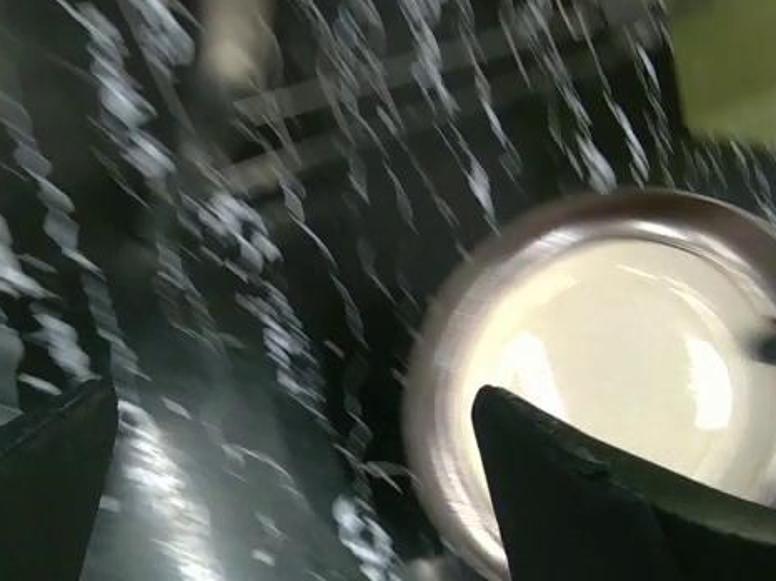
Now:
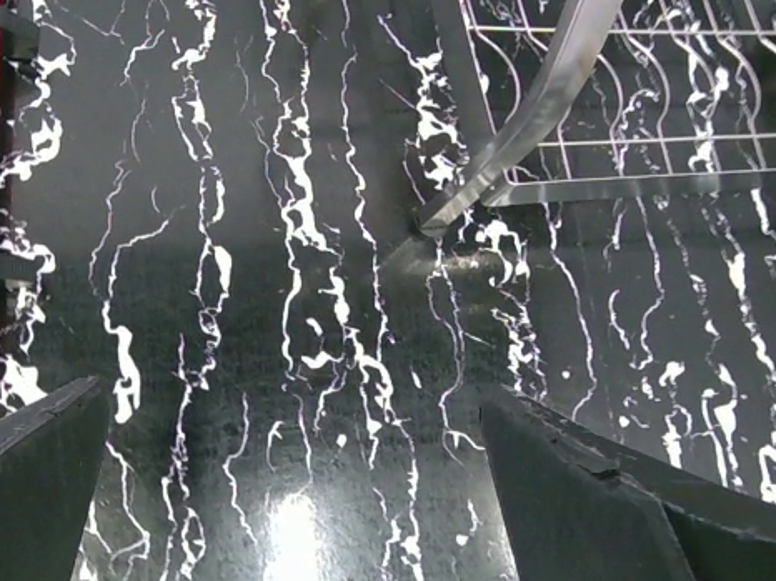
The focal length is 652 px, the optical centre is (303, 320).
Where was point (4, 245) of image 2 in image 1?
out of view
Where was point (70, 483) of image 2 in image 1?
on the gripper
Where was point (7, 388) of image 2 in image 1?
out of view
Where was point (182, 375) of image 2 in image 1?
out of view
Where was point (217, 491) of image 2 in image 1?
out of view
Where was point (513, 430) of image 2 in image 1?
on the gripper
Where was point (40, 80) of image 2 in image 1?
out of view
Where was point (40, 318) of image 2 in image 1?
out of view
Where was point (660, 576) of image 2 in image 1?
on the gripper
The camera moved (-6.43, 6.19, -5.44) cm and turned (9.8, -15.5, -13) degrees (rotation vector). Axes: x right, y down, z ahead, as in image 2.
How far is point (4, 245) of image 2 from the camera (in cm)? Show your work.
In image 1: out of view, so can't triangulate
Estimated depth: about 35.6 cm
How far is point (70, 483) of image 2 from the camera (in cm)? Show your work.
In image 1: it moves with the camera, so can't triangulate
Estimated depth: about 12.6 cm
